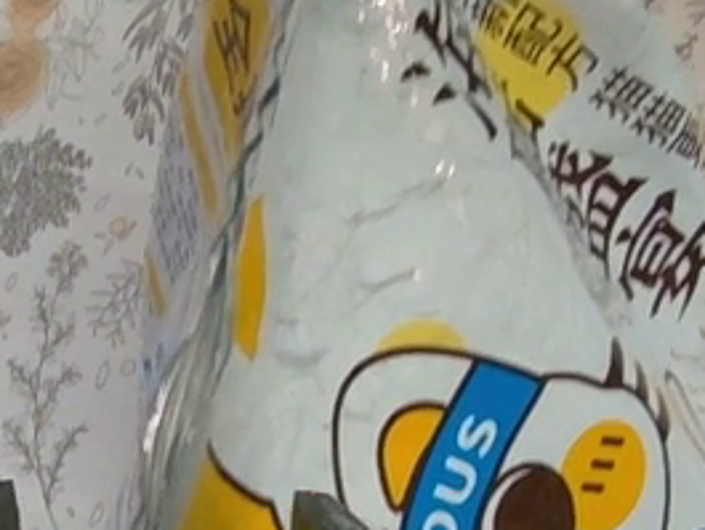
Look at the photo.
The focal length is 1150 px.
Estimate the camera's range to the surface at (573, 347). Answer: 22.0 centimetres
depth of the surface at (83, 46) Answer: 51.0 centimetres
I need to know which of the surface at (325, 315) and the surface at (552, 440) is farther from the camera. Answer: The surface at (552, 440)
Give me the range from the camera to the surface at (426, 312). Answer: 19.9 centimetres
